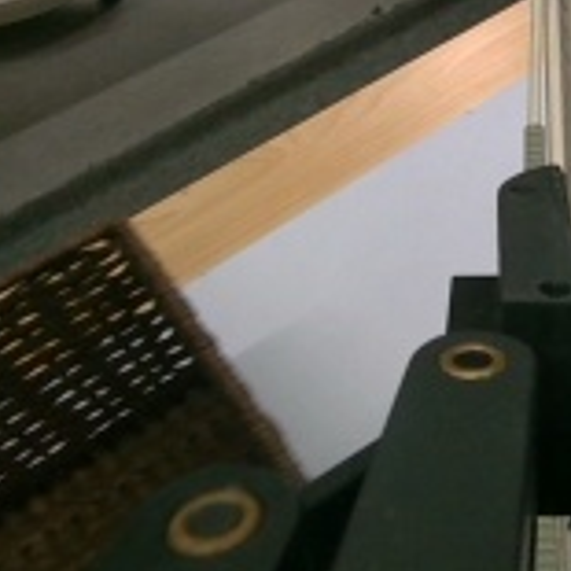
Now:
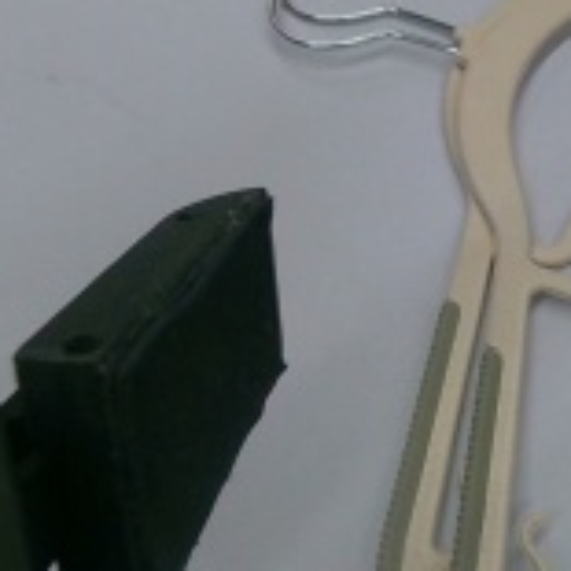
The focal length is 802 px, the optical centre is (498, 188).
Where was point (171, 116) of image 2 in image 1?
out of view
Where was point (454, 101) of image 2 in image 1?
out of view
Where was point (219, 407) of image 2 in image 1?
on the gripper
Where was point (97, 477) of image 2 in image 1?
on the gripper
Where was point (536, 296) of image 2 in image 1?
out of view
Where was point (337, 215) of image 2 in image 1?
out of view
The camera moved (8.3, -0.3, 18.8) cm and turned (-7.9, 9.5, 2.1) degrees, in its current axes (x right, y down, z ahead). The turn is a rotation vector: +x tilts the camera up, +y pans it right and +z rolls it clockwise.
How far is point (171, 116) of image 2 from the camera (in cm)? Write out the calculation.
In image 1: out of view, so can't triangulate
Depth ~ 27.1 cm
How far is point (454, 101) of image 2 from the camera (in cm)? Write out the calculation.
In image 1: out of view, so can't triangulate
Depth ~ 27.6 cm
